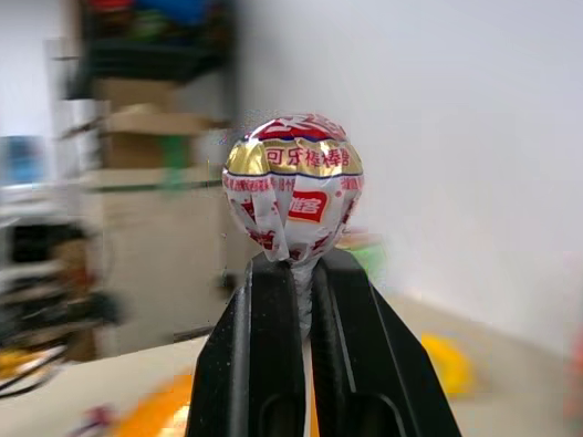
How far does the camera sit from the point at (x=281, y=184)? around 0.078 m
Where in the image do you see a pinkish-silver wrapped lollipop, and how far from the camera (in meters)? (x=295, y=195), 0.078 m
